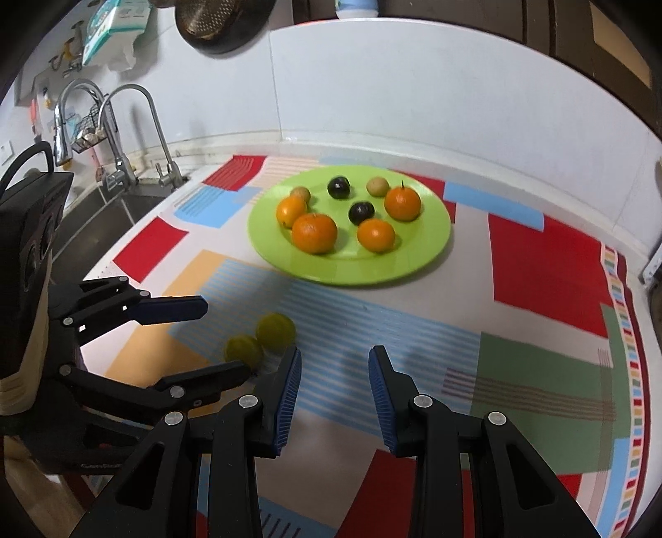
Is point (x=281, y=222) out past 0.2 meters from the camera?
yes
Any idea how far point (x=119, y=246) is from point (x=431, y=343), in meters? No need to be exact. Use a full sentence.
The vector from point (x=119, y=246) to point (x=431, y=343) has a length of 0.44 meters.
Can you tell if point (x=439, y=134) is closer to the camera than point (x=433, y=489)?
no
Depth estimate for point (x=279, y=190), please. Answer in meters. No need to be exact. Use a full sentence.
In camera coordinates, point (x=279, y=190) has a depth of 0.30 meters.
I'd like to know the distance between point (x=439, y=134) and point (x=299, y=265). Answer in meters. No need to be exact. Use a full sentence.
A straight line from point (x=439, y=134) to point (x=299, y=265) would be 0.26 meters long.
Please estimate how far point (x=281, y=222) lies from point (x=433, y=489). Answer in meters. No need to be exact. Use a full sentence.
Taking depth into account, point (x=281, y=222) and point (x=433, y=489) are 0.26 meters apart.
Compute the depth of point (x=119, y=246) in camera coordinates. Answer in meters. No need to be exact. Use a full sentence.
Point (x=119, y=246) has a depth from the camera of 0.29 meters.
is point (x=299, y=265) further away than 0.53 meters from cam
no
